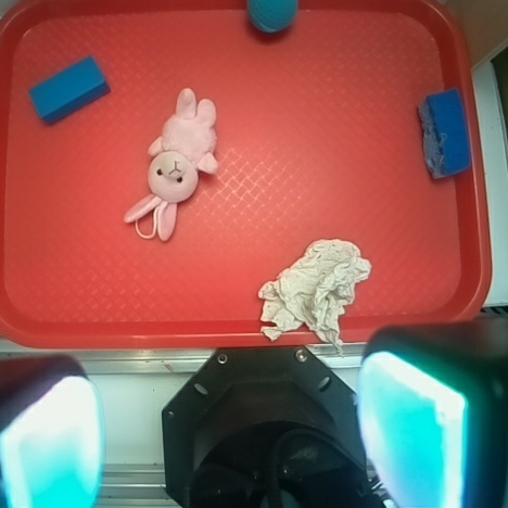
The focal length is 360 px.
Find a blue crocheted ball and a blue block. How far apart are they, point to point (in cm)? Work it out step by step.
Blue crocheted ball: at (272, 8), depth: about 27.0 cm
Blue block: at (68, 89), depth: about 27.5 cm
Gap across the image: about 17.3 cm
Depth gap = 27.5 - 27.0 = 0.5 cm
Distance = sqrt(gap across the image^2 + depth gap^2) = sqrt(17.3^2 + 0.5^2) = 17.3 cm
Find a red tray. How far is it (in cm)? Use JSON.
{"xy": [229, 313], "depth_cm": 27.9}
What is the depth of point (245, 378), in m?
0.256
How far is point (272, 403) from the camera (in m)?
0.215
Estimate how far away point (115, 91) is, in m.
0.289
